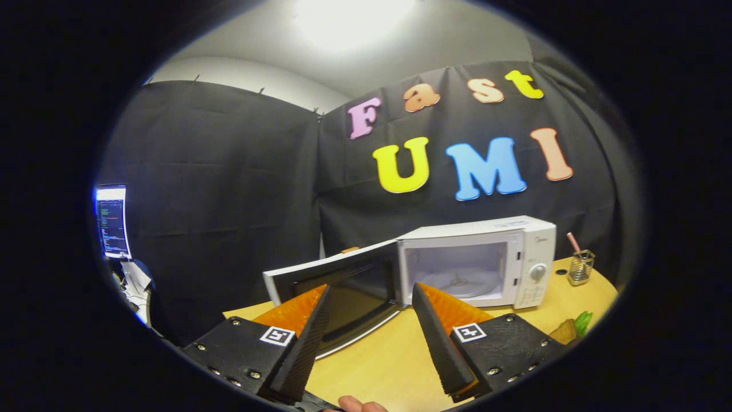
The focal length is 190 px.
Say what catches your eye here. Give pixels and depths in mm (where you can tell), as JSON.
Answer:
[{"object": "white microwave", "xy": [477, 260]}, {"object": "wooden table", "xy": [394, 360]}, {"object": "glass turntable", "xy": [461, 281]}, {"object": "small wire-mesh cup", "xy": [580, 268]}, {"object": "microwave door", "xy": [338, 289], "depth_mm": 317}, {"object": "lit monitor", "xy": [111, 220]}]

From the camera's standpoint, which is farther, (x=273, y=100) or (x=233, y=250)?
(x=273, y=100)

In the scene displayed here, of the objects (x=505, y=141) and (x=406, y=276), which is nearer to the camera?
(x=406, y=276)

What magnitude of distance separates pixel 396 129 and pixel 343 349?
3.716ft

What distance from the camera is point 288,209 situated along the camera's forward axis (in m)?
1.051

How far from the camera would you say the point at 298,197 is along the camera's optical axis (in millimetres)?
1114

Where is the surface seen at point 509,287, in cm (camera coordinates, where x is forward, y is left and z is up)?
(32.3, -33.4, -20.4)

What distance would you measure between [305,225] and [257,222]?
31.6 centimetres

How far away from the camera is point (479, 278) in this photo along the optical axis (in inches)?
18.53

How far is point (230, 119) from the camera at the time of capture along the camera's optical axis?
72.8 centimetres

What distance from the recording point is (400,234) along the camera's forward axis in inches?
37.41

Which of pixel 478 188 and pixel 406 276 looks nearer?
pixel 406 276

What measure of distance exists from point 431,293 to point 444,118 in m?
0.992

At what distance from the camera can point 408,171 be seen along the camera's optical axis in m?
0.926

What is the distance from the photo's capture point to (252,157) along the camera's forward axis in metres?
0.876

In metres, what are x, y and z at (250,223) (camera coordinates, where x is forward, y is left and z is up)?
(0.852, 0.643, -0.061)

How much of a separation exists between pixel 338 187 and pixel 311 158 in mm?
328

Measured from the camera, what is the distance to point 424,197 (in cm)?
87.9
